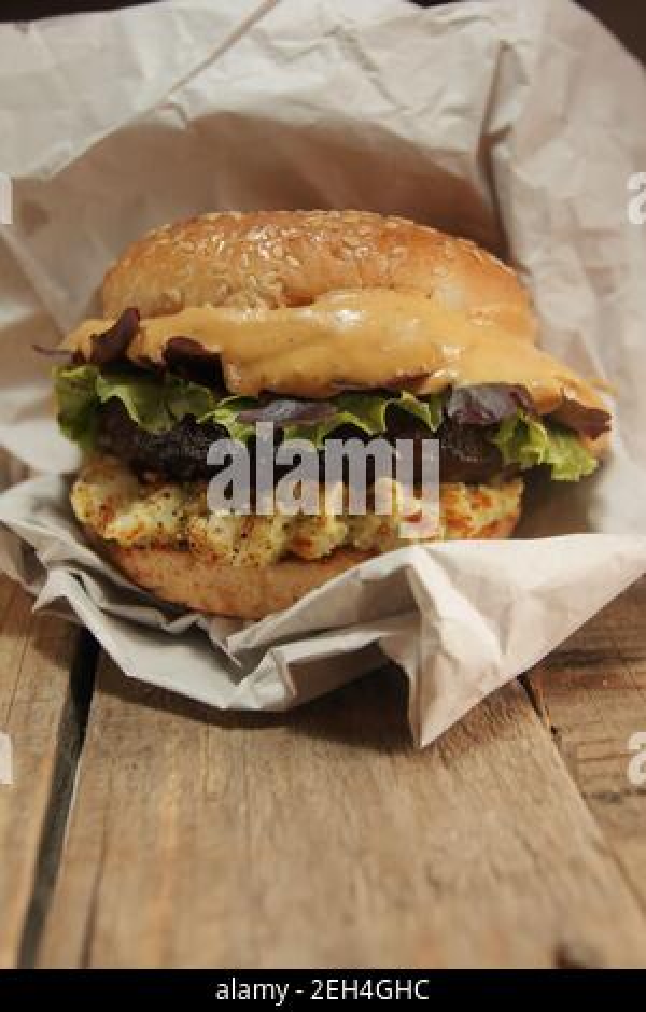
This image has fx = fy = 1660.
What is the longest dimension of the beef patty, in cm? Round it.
10 centimetres.
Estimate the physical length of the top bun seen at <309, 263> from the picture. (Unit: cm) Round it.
10 centimetres.
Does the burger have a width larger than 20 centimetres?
No.
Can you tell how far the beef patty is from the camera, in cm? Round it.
40 centimetres.
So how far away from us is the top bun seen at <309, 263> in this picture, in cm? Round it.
40 centimetres.
